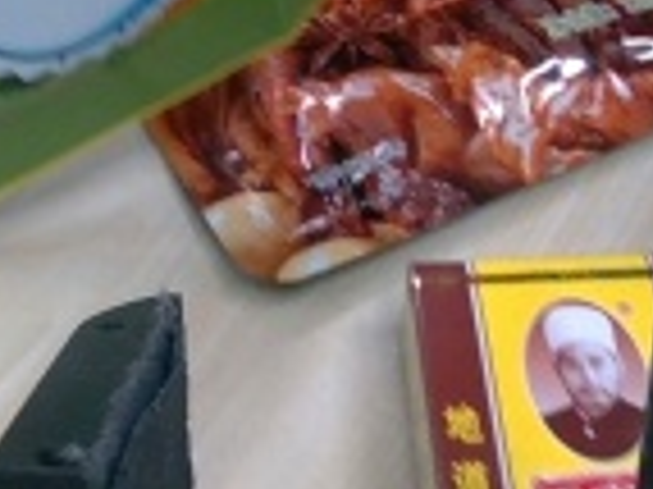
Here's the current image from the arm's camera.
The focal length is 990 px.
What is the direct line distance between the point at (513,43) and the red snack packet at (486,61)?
0.010 meters

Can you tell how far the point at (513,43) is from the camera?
0.247 meters

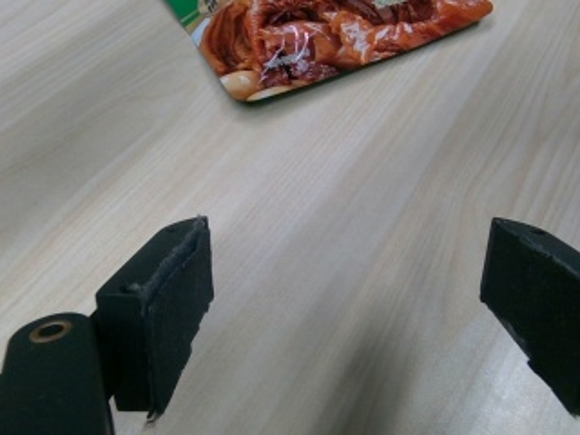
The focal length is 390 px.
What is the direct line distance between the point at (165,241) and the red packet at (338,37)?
0.167 meters

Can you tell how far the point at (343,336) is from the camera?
0.137 meters

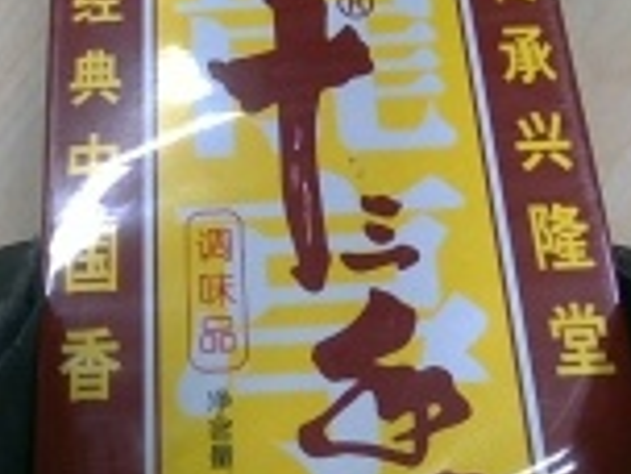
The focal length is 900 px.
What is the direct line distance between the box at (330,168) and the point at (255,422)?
0.025 meters

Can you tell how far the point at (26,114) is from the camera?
0.126 meters

